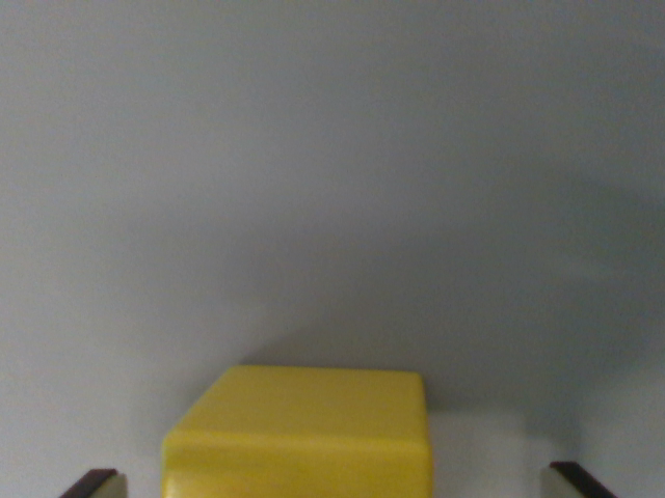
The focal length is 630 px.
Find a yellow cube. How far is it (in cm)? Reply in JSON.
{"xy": [301, 434], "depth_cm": 10.8}
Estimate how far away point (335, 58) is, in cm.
13.6
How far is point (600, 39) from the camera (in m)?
0.13
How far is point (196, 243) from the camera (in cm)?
14.2
